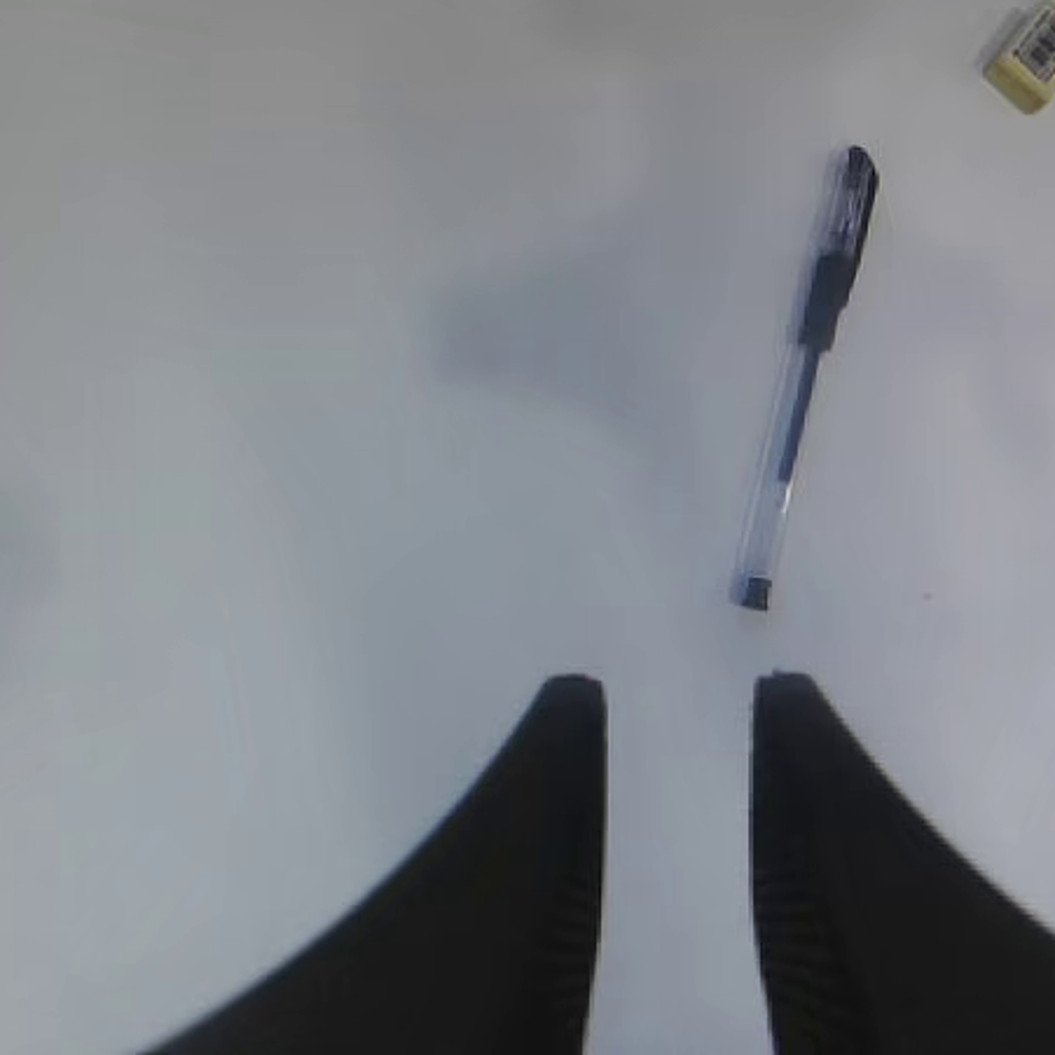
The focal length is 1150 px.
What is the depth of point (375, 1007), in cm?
6.5
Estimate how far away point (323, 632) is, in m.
0.300
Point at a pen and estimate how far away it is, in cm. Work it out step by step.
Location: (850, 214)
Endpoints: (744, 607), (865, 153)
Size in pixels = sqrt((865 - 744)**2 + (607 - 153)**2) = 470 px
Real size ~ 14.7 cm
Distance from the camera = focal length * real size / size in pixels = 1150 * 14.7 / 470 = 36.0 cm
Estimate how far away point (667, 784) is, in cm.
31.9
